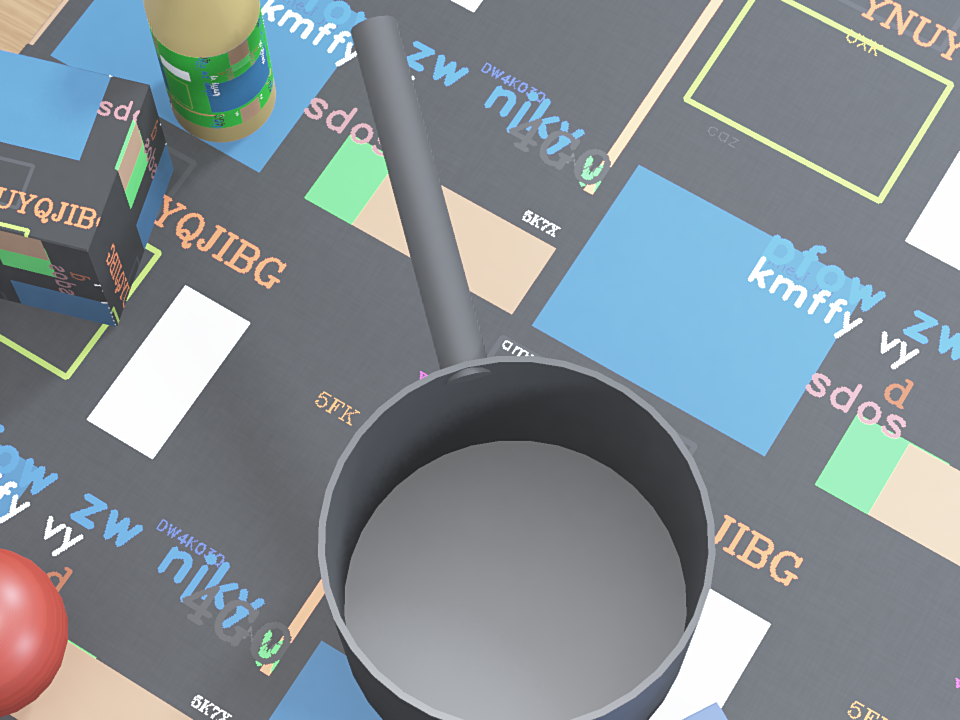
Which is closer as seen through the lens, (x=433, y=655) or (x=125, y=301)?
(x=433, y=655)

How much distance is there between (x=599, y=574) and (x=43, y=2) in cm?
109.8

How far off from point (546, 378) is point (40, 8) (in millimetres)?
1092

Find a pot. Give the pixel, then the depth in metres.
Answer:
(504,503), 1.075 metres

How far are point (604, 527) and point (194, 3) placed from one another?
1.016ft

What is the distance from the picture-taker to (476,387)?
40.38 inches

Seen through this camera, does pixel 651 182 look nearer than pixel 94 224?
No

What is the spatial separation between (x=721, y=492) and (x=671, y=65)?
0.23 m

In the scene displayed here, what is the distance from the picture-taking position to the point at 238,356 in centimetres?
111.0

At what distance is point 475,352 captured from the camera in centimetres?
100.8

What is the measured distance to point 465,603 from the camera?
1057 millimetres

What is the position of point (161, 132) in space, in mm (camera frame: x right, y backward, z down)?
(-155, -1111, -111)

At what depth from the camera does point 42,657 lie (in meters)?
1.00

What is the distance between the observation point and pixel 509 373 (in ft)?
3.33

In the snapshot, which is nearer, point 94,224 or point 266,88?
point 94,224

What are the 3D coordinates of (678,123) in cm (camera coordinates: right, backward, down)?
(10.1, -115.8, -12.0)

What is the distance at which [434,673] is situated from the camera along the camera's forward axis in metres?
1.04

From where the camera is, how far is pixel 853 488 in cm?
108.1
